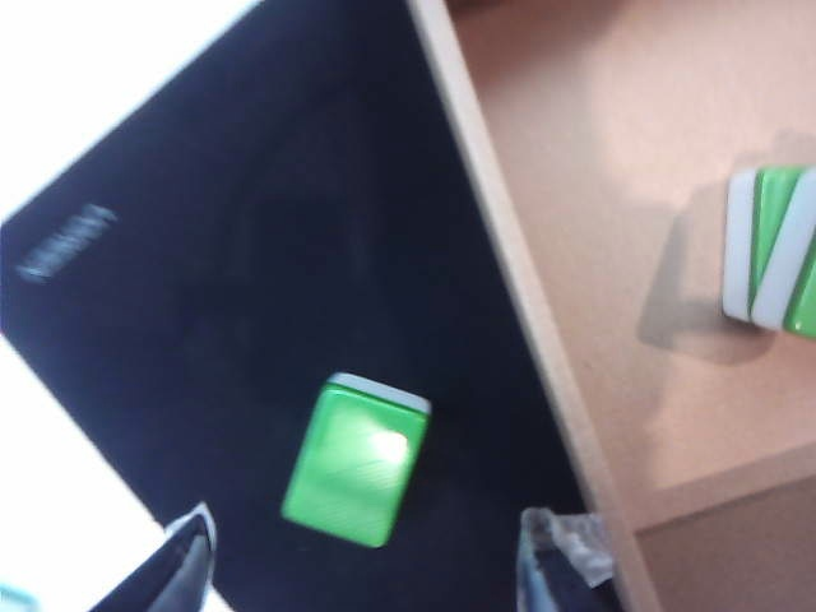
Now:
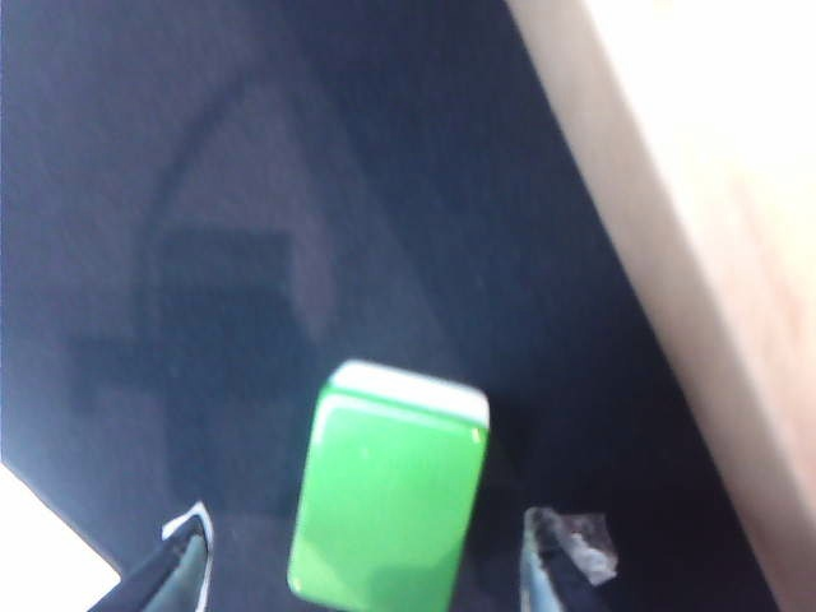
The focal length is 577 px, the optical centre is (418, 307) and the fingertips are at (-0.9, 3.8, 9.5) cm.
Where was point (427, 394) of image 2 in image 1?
[389, 392]
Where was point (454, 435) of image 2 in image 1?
[405, 416]
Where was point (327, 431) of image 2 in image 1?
[321, 407]
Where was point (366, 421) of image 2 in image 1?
[348, 402]
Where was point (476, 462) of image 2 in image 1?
[418, 434]
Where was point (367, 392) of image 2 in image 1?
[351, 387]
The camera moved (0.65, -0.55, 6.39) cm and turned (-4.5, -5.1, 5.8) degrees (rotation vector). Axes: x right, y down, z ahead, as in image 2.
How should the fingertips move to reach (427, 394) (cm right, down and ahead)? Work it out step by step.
Same point in image 1: (389, 392)
Lens distortion: small
Without the rotation = (389, 392) rotated by (4.5, 5.1, -5.8) degrees = (447, 346)
Shift in y = 346 - 394 = -48 px
Pixels from centre = 346 - 307 = 39 px
Depth = (focal length * move down - pixels from centre * move ahead) / shift = (577 * (-0.55) - 39 * 6.39) / (-48) = (-317.35 - 249.21) / (-48) = -566.56 / (-48) = 11.8 cm
Right of the camera = (x - centre x) * depth / focal length = (427 - 418) * 11.8 / 577 = 0.2 cm
Down from the camera = (y - centre y) * depth / focal length = (394 - 307) * 11.8 / 577 = 1.8 cm
From the fingertips = (right, down, depth) - fingertips = (0.2, 1.8, 11.8) - (-0.9, 3.8, 9.5) = (1.1, -2.0, 2.3) cm
Would closing now pinch that exact spot? no
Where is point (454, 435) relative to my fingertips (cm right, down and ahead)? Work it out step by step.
Same point in image 1: (405, 416)
Lens distortion: small
Without the rotation = (405, 416) rotated by (4.5, 5.1, -5.8) degrees = (465, 368)
Shift in y = 368 - 435 = -67 px
Pixels from centre = 368 - 307 = 61 px
Depth = (focal length * move down - pixels from centre * move ahead) / shift = (577 * (-0.55) - 61 * 6.39) / (-67) = (-317.35 - 389.79) / (-67) = -707.14 / (-67) = 10.6 cm
Right of the camera = (x - centre x) * depth / focal length = (454 - 418) * 10.6 / 577 = 0.7 cm
Down from the camera = (y - centre y) * depth / focal length = (435 - 307) * 10.6 / 577 = 2.4 cm
From the fingertips = (right, down, depth) - fingertips = (0.7, 2.4, 10.6) - (-0.9, 3.8, 9.5) = (1.6, -1.4, 1.1) cm
Would closing now pinch that exact spot? no
